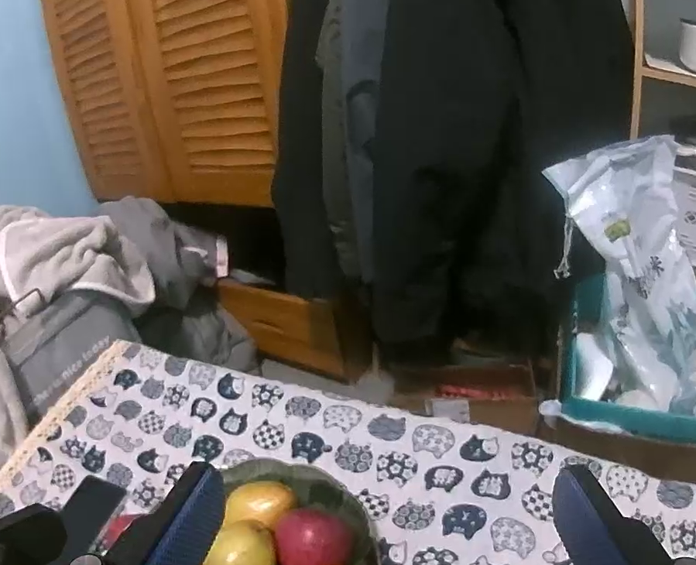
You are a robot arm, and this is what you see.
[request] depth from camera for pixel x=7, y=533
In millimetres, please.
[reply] roughly 90 millimetres
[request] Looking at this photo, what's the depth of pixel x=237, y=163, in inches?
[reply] roughly 34.1 inches
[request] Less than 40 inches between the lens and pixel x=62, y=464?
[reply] yes
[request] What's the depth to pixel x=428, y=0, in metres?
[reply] roughly 0.507 metres
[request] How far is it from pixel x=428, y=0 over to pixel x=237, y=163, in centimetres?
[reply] roughly 48.2 centimetres
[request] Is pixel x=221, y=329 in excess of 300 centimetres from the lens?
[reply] no
